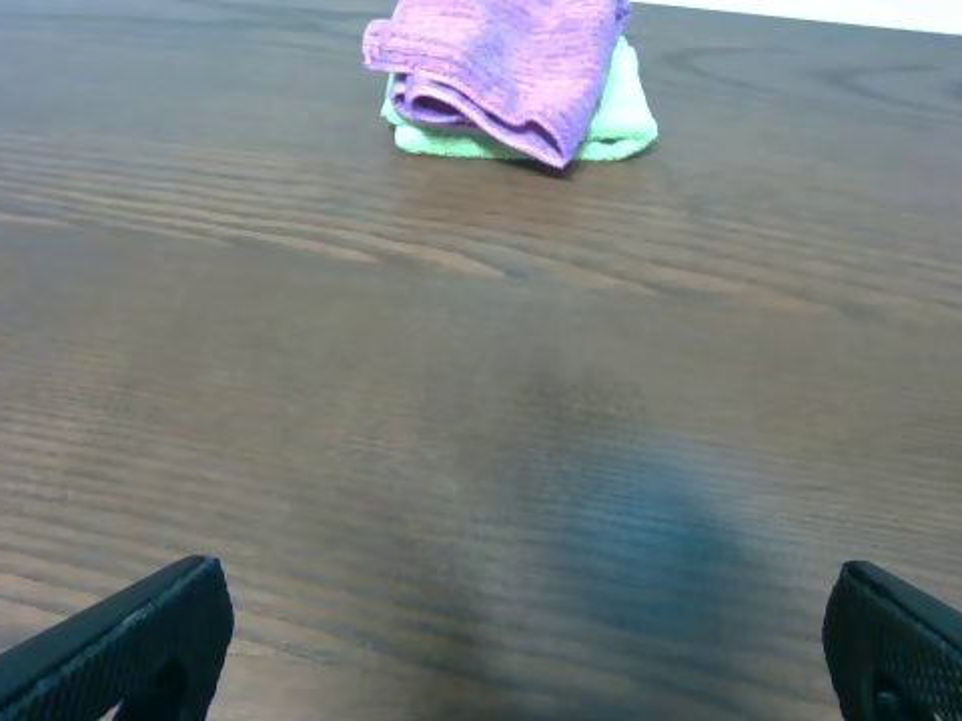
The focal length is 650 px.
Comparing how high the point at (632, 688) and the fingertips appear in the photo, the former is lower.
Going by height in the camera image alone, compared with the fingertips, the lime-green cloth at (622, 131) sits higher.
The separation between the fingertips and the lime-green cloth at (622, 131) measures 321 mm.
